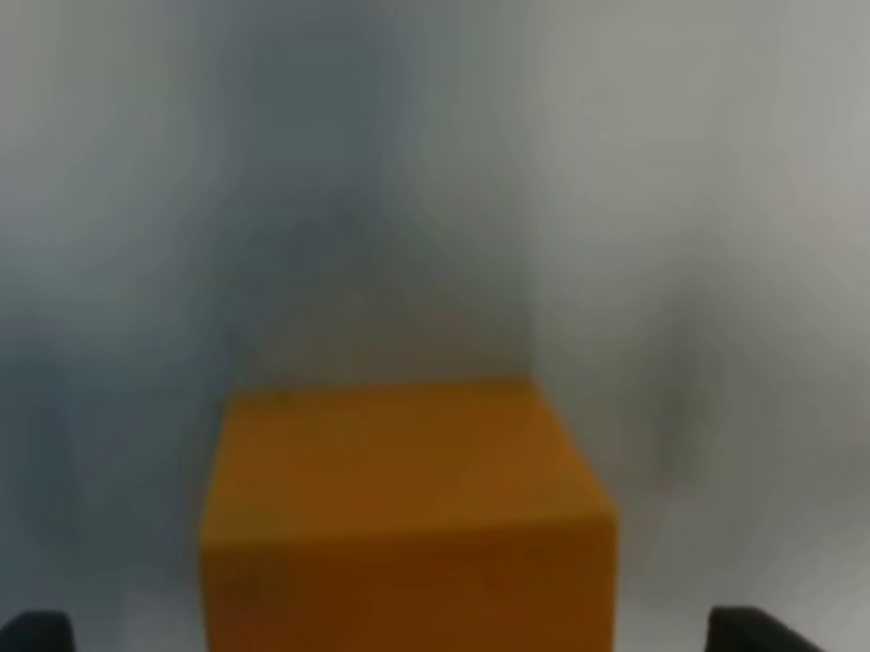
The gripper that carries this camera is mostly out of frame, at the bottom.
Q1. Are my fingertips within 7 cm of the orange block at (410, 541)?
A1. Yes

